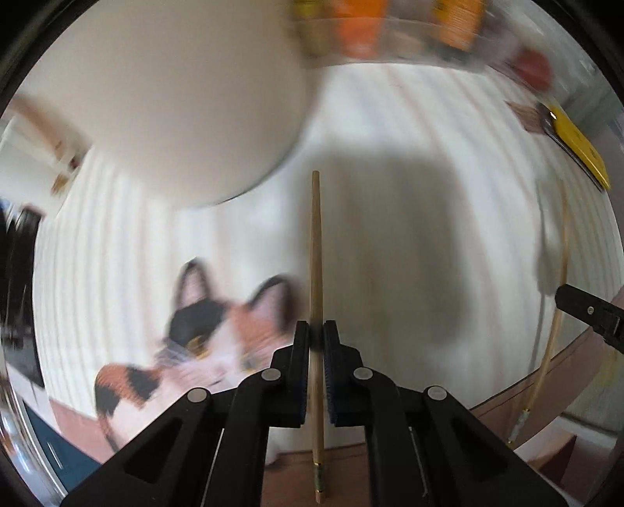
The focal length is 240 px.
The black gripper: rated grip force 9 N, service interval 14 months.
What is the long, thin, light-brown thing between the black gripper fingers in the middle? a thin wooden stick
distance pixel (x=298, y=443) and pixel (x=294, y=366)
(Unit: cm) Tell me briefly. Looks like 11.5 cm.
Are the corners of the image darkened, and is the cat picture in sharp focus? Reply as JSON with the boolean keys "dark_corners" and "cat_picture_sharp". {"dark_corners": true, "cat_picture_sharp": false}
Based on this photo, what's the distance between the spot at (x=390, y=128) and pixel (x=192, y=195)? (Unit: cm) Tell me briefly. The distance is about 17.6 cm.
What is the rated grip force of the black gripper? The black gripper's rated grip force is 9 N.
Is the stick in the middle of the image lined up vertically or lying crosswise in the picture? It is lined up vertically in the picture.
